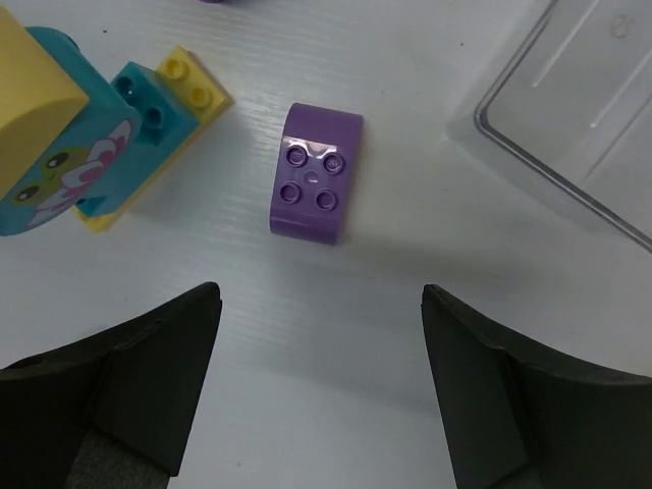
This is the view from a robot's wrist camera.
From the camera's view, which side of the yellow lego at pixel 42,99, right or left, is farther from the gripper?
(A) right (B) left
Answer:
(B) left
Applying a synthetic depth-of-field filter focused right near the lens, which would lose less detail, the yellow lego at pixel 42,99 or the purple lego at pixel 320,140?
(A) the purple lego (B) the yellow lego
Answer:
(B) the yellow lego
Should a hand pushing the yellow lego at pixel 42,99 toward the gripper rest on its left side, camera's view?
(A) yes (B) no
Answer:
(A) yes
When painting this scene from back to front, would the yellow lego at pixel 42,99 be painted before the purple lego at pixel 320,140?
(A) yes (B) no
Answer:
(B) no
